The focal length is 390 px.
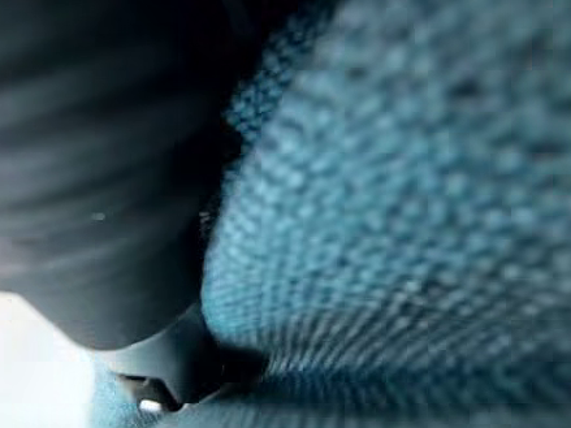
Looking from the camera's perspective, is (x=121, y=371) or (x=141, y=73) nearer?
(x=141, y=73)

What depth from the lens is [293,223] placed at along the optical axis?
5.3 cm

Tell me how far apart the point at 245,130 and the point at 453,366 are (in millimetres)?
49

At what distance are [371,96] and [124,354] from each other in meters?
0.07

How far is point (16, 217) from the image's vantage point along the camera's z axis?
6.0 cm

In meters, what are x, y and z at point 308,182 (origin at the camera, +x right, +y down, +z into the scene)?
(0.003, -0.004, 0.051)

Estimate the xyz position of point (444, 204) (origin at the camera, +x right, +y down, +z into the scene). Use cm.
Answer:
(1.7, -0.1, 4.3)

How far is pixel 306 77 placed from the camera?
47 millimetres

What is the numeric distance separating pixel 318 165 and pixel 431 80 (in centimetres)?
1.5

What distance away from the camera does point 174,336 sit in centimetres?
8.2

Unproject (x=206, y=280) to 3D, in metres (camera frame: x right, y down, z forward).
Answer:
(-0.014, 0.012, 0.070)

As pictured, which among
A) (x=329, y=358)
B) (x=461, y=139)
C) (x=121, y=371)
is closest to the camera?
(x=461, y=139)

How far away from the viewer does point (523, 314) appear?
1.73 inches

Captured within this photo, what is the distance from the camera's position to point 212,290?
0.07m

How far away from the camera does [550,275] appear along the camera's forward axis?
6.7cm

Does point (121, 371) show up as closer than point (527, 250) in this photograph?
No

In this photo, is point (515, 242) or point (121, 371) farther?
point (121, 371)

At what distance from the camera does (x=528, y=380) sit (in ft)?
0.14

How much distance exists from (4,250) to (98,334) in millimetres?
25

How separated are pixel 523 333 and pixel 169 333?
0.209 ft

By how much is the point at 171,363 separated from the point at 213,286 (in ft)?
0.09

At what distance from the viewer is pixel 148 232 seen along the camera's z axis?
6.9 centimetres

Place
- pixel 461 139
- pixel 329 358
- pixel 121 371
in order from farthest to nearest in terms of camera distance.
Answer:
pixel 121 371 > pixel 329 358 > pixel 461 139
